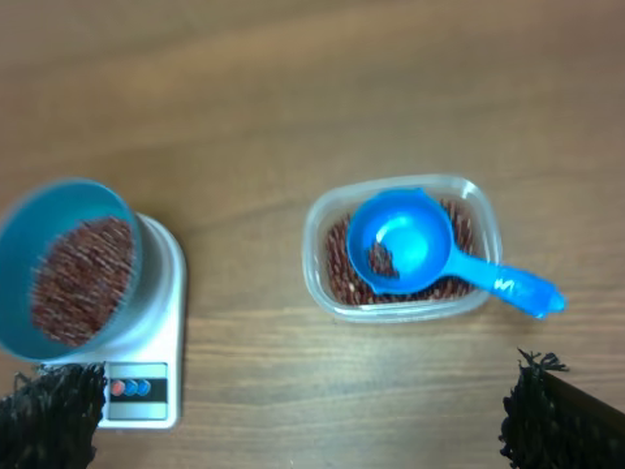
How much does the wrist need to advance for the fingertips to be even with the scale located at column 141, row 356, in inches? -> The scale located at column 141, row 356: 10 inches.
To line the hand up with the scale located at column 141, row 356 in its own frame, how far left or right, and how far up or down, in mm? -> Aligning the claw with the scale located at column 141, row 356 in gripper coordinates takes 172 millimeters to the left and 218 millimeters down.
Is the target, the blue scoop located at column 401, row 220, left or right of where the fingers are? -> Pretty sure it's right.
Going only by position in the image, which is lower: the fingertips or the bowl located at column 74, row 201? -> The fingertips are lower in the image.
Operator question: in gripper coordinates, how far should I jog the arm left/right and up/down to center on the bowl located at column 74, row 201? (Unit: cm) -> The sideways and vertical offset from the gripper's axis to the bowl located at column 74, row 201 is 24 centimeters to the left and 8 centimeters down.
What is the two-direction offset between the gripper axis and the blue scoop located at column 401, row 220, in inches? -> The alignment correction needed for the blue scoop located at column 401, row 220 in the tool frame is 3 inches to the right and 3 inches down.
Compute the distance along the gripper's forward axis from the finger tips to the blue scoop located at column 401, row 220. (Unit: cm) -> About 29 centimeters, forward only.
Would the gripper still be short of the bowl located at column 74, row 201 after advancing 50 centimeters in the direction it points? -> no
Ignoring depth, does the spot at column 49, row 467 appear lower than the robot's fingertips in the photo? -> Yes.
